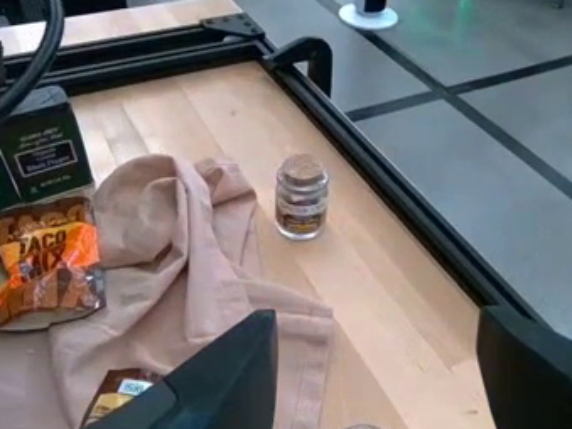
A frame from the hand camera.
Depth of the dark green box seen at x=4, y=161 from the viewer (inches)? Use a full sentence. The dark green box seen at x=4, y=161 has a depth from the camera of 17.2 in.
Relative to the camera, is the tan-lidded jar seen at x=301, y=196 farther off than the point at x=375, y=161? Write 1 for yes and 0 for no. 0
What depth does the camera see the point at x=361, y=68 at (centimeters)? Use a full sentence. From where the picture was taken, the point at x=361, y=68 is about 249.2 cm away.
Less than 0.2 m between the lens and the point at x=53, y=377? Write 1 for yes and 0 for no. 0
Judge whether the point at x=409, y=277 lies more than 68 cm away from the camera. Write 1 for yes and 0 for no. 0
